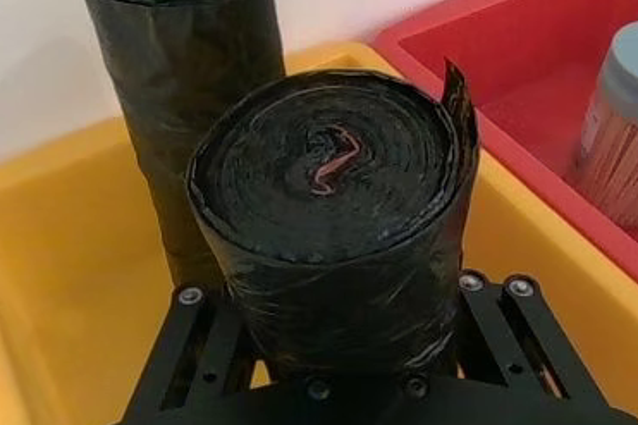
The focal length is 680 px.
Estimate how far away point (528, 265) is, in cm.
22.1
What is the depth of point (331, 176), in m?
0.111
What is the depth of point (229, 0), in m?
0.149
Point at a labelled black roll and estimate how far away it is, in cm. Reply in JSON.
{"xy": [331, 183], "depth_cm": 11.0}
